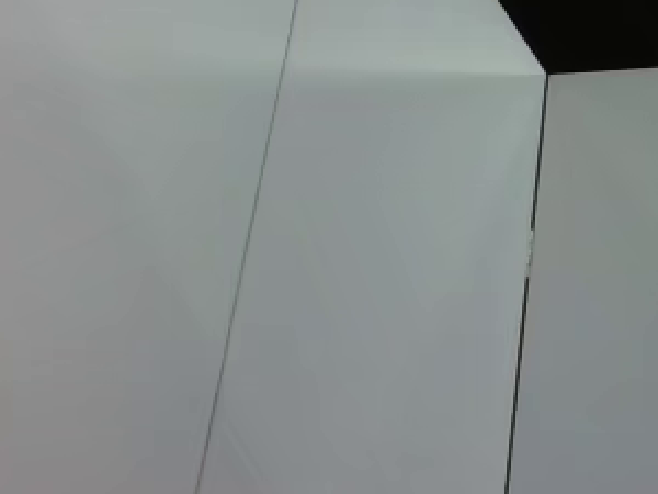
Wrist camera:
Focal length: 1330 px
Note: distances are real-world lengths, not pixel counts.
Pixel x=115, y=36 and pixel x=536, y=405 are 525 mm apart.
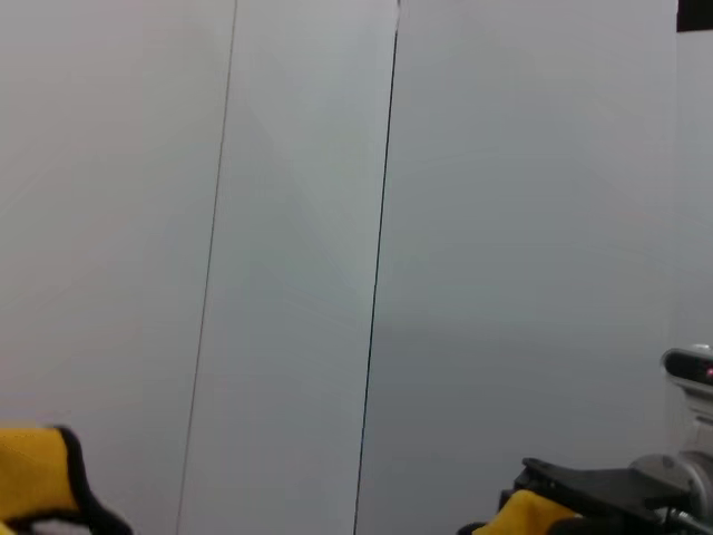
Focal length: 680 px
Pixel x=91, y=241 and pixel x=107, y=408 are 132 mm apart.
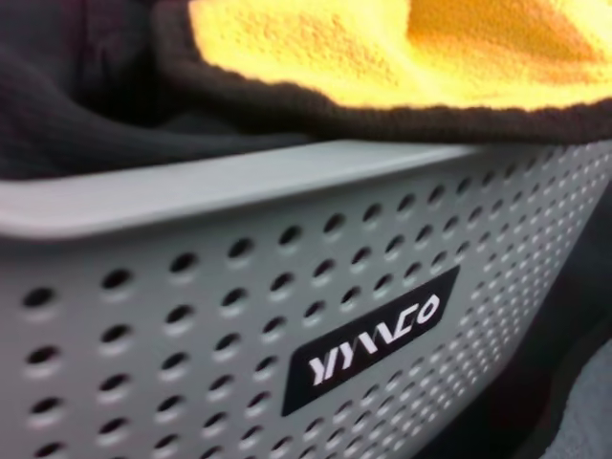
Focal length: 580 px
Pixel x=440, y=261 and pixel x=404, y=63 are 46 mm apart.
